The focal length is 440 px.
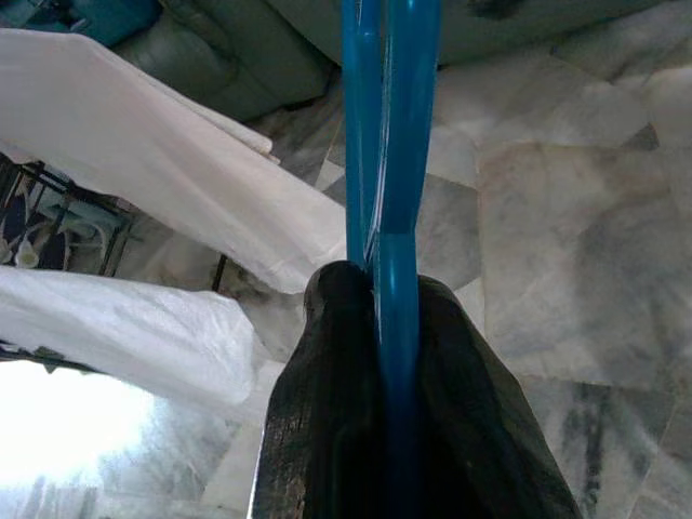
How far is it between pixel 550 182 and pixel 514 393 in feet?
2.881

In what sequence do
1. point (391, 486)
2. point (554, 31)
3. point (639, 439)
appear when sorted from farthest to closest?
point (554, 31) → point (639, 439) → point (391, 486)

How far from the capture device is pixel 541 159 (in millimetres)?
867

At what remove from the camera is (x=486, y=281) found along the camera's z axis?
837 mm

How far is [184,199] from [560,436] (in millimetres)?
729

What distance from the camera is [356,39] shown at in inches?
5.00

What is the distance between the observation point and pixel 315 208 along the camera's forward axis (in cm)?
81.5

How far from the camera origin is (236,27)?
1.063 m

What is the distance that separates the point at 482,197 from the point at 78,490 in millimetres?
1481

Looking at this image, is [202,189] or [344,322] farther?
[202,189]

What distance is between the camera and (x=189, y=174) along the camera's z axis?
719 millimetres

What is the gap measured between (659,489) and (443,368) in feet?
2.407

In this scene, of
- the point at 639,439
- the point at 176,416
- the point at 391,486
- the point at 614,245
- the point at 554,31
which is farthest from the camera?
the point at 176,416

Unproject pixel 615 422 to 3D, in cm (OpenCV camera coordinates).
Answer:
(39.6, 24.3, 64.6)

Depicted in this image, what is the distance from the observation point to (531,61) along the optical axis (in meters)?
0.949

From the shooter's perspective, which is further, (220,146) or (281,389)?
(220,146)

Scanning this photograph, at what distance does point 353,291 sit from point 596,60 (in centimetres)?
102.9

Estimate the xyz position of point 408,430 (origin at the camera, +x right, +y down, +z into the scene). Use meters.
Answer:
(0.009, 0.025, 0.064)

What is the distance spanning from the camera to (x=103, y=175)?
0.752m

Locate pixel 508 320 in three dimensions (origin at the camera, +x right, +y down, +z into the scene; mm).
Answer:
(287, 112, 785)

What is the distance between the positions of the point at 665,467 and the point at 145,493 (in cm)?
119.5

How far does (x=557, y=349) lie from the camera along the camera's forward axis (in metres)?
0.725
